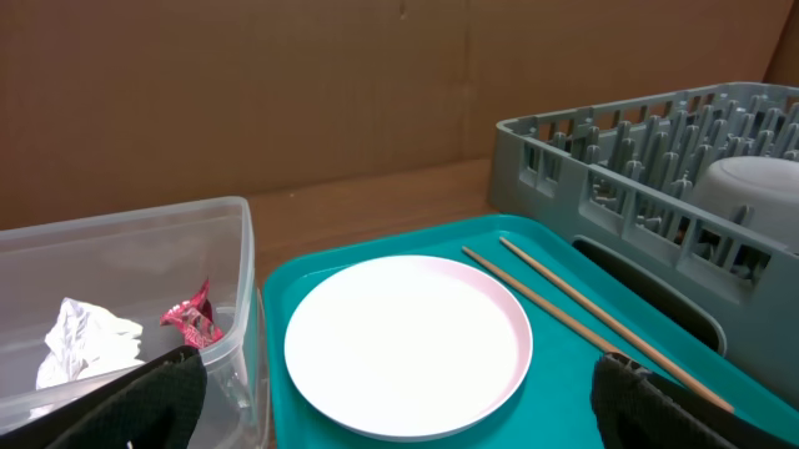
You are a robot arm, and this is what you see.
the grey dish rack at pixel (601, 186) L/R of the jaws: right
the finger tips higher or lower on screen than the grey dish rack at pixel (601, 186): lower
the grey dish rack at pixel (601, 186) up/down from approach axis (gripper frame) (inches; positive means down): 2.6
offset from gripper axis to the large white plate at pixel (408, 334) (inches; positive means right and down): 0.3, 5.9
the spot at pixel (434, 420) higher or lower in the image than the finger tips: lower
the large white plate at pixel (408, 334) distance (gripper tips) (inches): 9.3
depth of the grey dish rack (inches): 15.5
